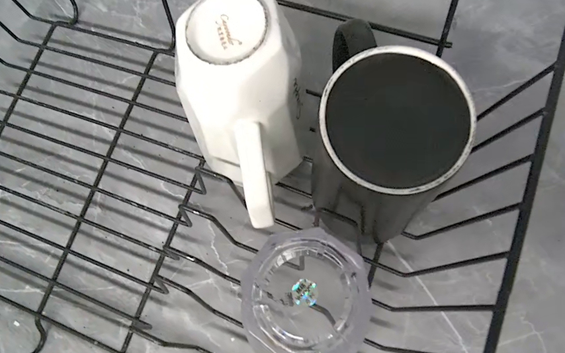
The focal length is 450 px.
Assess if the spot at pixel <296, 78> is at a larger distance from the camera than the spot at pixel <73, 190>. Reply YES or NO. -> NO.
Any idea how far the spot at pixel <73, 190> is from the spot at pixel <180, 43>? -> About 7.7 inches.
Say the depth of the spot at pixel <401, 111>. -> About 9.5 inches.
